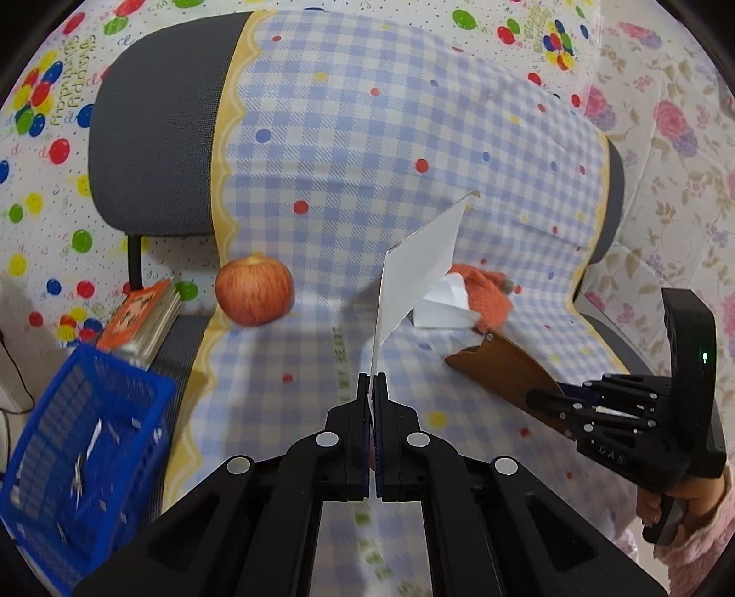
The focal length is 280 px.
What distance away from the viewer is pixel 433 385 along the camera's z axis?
23.9 cm

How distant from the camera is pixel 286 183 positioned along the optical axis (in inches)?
9.69

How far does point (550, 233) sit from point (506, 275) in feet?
0.33

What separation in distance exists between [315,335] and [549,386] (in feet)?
0.71

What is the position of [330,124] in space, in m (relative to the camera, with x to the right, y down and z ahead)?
(-0.037, -0.178, 0.224)

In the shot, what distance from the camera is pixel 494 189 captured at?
0.30m

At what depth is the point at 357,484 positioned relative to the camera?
64 mm

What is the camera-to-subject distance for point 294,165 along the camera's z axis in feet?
0.78

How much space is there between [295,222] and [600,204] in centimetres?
49.3

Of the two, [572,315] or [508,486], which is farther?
[572,315]

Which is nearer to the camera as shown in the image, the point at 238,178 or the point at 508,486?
the point at 508,486

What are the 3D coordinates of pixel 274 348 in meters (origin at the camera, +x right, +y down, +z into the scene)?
(-0.091, 0.034, 0.258)

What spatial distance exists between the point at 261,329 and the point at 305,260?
0.293ft

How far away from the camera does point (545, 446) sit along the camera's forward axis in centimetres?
19.6

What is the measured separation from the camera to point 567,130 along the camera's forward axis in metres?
0.29

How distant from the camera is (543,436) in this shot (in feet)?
0.67
